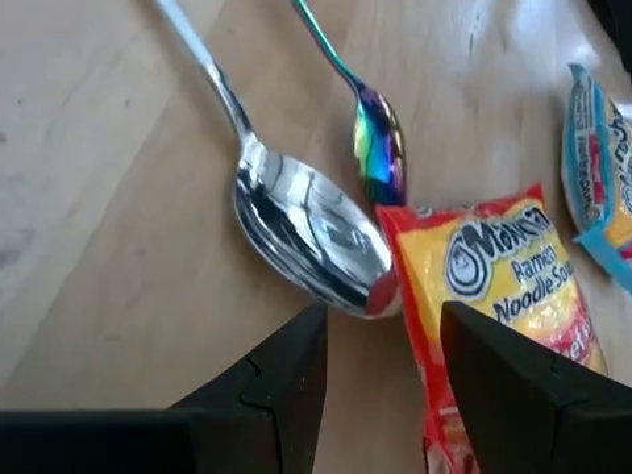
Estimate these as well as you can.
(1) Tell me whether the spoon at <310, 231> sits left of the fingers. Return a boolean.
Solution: true
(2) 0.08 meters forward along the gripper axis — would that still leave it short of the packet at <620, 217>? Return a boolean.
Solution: true
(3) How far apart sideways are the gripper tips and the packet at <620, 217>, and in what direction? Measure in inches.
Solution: right 6.1 inches
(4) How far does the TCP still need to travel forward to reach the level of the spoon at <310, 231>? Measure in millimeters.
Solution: 15 millimeters
